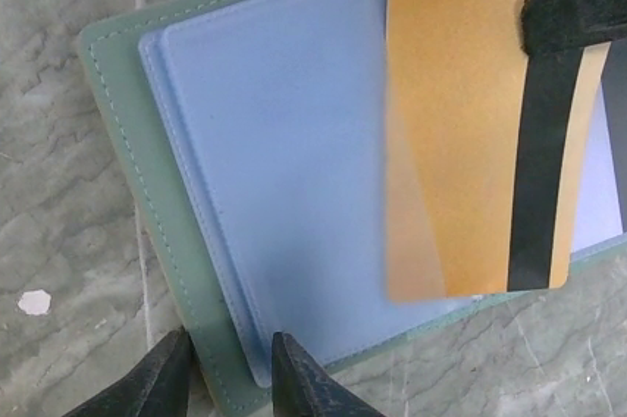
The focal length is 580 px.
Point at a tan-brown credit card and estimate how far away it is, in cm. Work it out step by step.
Pixel: (486, 119)
Edge pixels: (388, 126), (588, 126)
Apparent span = 588 - 388 = 200 px
Actual span ≈ 5.2 cm
Distance from the camera = focal length * actual span / apparent span = 580 * 5.2 / 200 = 15.1 cm
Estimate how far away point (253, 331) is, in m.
0.150
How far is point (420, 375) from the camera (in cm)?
17.1
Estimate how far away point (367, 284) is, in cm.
15.3
